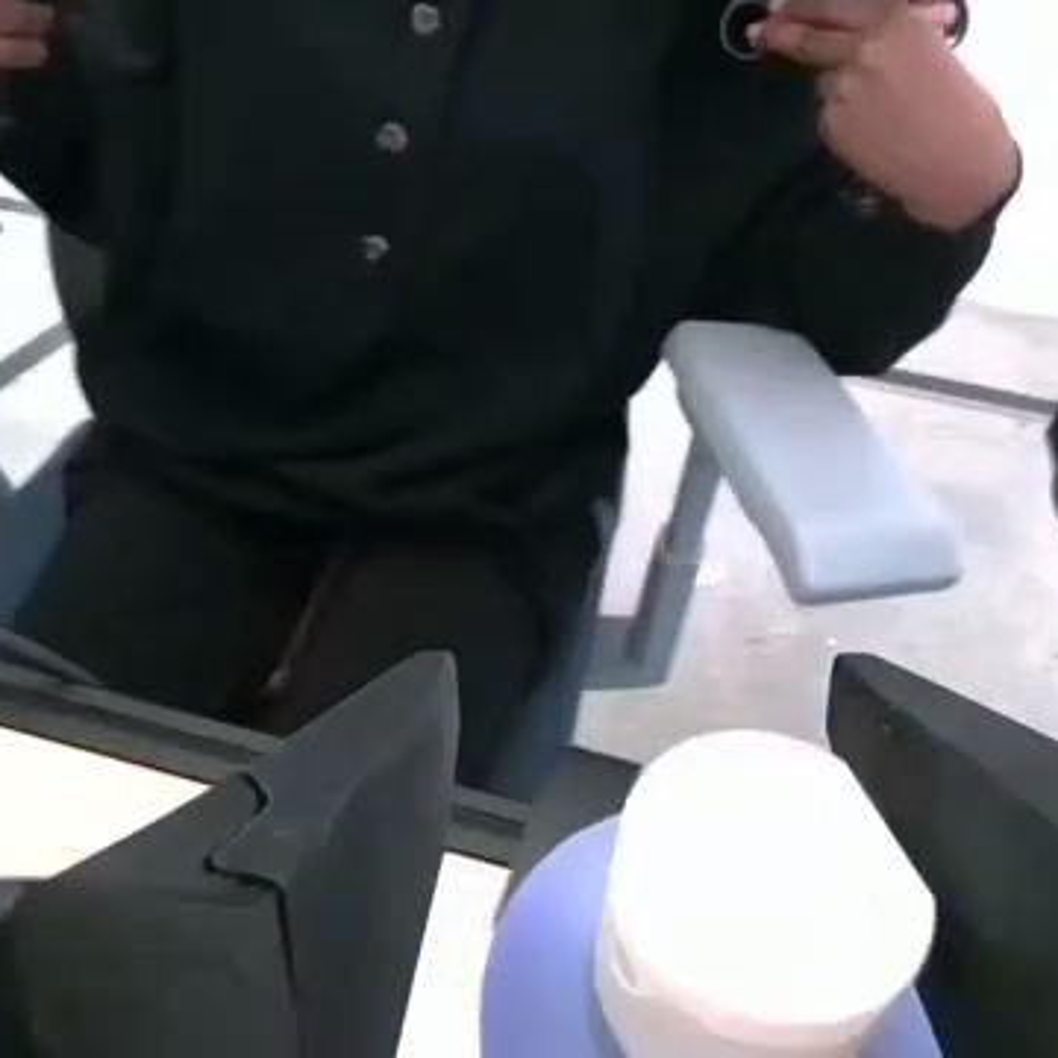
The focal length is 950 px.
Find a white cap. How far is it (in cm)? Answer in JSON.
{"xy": [768, 921], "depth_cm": 7.7}
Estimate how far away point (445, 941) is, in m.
0.236
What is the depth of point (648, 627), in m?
0.695
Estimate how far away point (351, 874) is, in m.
0.072
